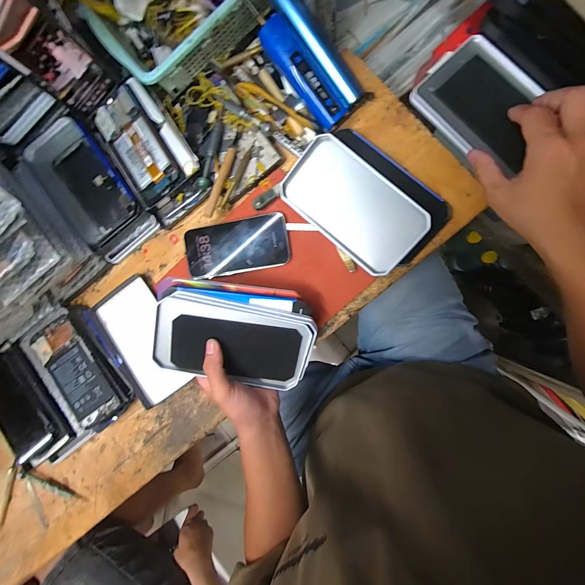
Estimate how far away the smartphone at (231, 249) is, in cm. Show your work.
Edge pixels: (186, 256), (288, 236)
True span across the line of sight: about 14.6 cm
Apparent span = sqrt((288 - 186)^2 + (256 - 236)^2) = 104 px
Focal length: about 290 px
Depth = focal length * true span / apparent span = 290 * 14.6 / 104 = 40.7 cm
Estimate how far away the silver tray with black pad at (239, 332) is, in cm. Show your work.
Edge pixels: (155, 323), (312, 349)
True span across the line of sight: about 18.9 cm
Apparent span = sqrt((312 - 155)^2 + (349 - 323)^2) = 159 px
Depth = focal length * true span / apparent span = 290 * 18.9 / 159 = 34.5 cm
